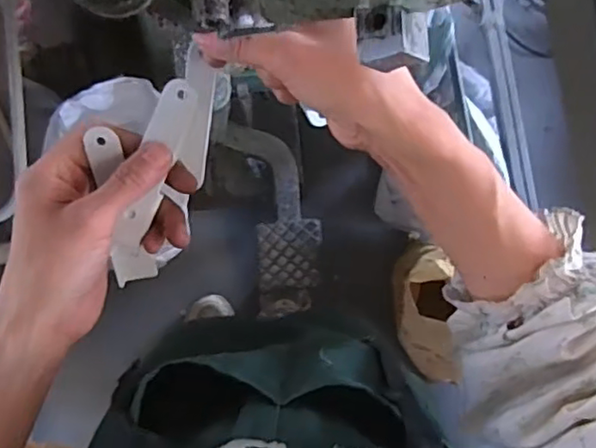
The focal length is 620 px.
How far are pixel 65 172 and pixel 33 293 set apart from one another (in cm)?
6.6

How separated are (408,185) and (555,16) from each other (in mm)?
634

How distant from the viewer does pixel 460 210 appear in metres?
0.319

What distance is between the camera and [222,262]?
1359 mm

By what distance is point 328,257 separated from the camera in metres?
1.427

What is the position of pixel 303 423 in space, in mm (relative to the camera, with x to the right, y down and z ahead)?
(4, 143, 444)

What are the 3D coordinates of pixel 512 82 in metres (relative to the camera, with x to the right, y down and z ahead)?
(0.465, -0.307, 1.341)

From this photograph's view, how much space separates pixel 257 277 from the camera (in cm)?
129.0

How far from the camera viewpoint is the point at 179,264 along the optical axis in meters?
1.356

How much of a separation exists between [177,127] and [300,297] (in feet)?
3.380

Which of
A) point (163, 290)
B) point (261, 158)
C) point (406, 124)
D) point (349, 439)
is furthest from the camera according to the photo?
point (163, 290)

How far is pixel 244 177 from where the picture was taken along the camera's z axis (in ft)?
4.210

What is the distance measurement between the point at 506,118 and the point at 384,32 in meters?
1.215

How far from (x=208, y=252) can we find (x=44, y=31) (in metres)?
0.606

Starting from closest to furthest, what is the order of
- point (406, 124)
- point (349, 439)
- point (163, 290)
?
point (406, 124) → point (349, 439) → point (163, 290)

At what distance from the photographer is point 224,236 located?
1335mm

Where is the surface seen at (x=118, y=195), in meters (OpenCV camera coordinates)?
(-0.093, -0.015, 0.319)

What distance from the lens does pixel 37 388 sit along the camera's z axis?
0.329 metres

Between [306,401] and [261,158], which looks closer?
[306,401]

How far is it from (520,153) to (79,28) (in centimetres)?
103.3

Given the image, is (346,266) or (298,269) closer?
(298,269)

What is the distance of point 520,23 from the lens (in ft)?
4.550

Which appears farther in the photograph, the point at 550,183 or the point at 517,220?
the point at 550,183
